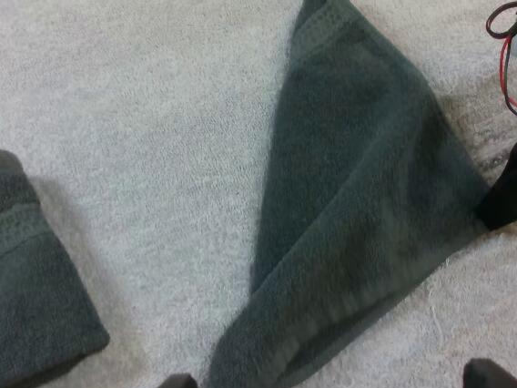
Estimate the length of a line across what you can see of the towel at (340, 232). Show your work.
Actual size ≈ 12.3 cm
Opposite edges: (261, 213), (445, 259)
Size in pixels = √((445 - 261)² + (259 - 213)²) = 190 px
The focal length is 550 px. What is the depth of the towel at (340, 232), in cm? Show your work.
Depth = focal length · actual size / size in pixels = 550 · 12.3 / 190 = 35.6 cm
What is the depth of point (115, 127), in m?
0.37
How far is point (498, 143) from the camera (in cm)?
39.8
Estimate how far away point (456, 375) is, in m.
0.33
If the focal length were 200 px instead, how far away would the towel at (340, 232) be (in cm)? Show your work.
Depth = focal length · actual size / size in pixels = 200 · 12.3 / 190 = 12.9 cm
